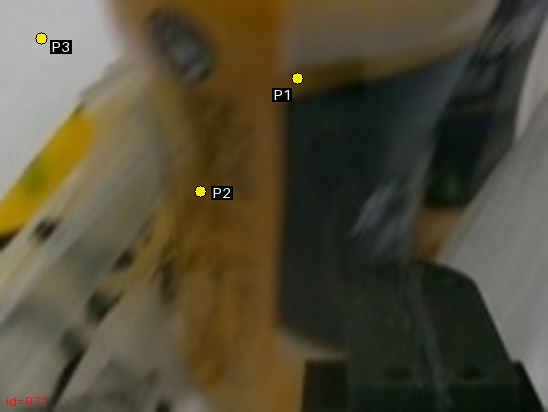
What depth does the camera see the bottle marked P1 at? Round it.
10 centimeters
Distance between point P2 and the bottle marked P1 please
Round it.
3 centimeters
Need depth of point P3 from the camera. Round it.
30 centimeters
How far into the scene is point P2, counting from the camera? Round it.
12 centimeters
